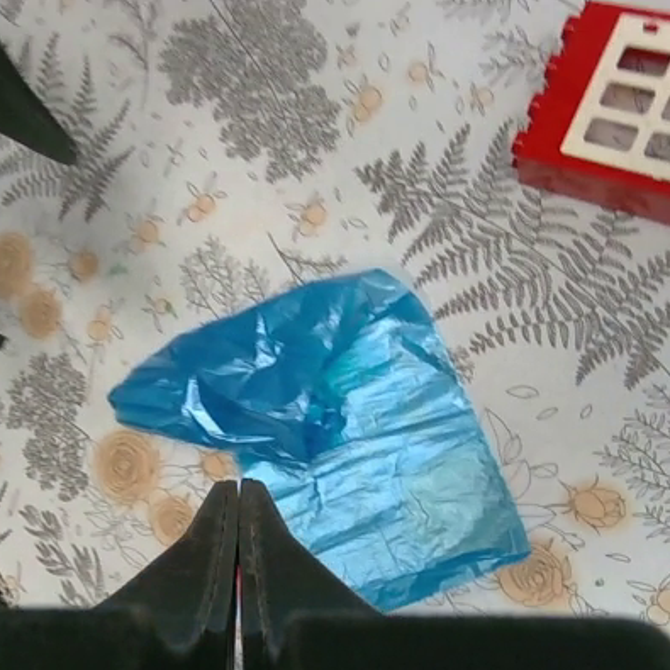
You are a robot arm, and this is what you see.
If you want to line up with the red toy block, is it a left or a right move?
Answer:
From what I can see, right.
remaining TCP advance to the red toy block?
Answer:
Approx. 15.8cm.
